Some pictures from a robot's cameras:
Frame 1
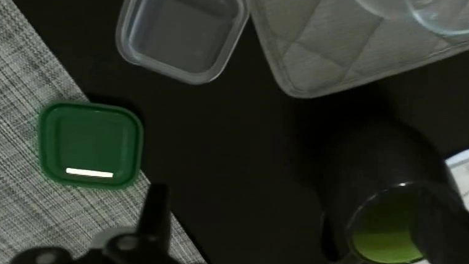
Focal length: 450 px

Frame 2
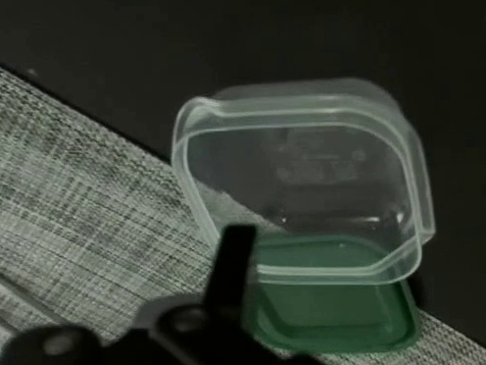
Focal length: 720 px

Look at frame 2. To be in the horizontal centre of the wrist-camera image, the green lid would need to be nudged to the left.
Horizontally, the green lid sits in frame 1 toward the left.
